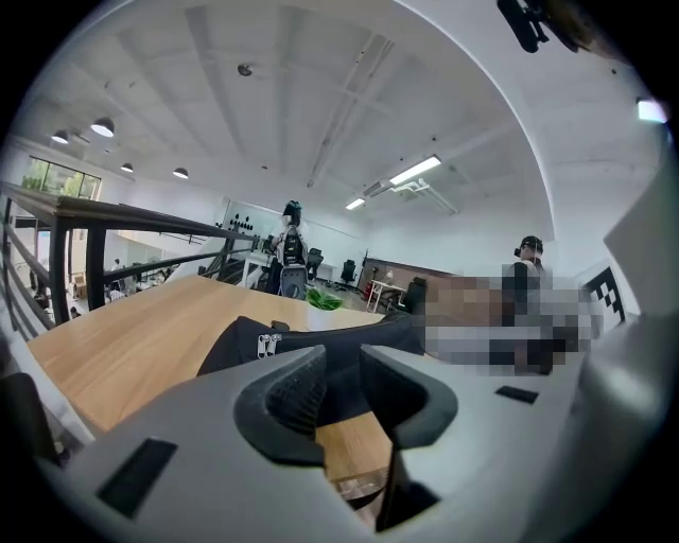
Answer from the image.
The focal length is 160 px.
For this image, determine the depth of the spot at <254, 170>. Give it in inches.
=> 200.0 in
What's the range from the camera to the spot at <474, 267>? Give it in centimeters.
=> 245.4 cm
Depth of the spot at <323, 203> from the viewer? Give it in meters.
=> 5.960 m
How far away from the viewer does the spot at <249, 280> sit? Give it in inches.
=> 112.1 in
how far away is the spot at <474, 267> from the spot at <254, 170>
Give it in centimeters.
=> 736.4 cm
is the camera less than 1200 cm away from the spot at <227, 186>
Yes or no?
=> Yes
